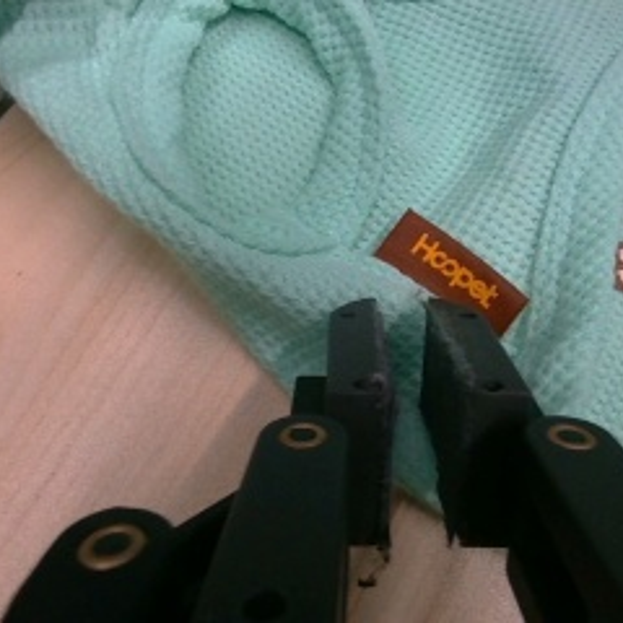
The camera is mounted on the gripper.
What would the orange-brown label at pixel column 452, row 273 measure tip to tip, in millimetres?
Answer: 26 millimetres
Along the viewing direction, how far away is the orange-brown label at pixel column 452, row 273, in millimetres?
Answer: 96 millimetres
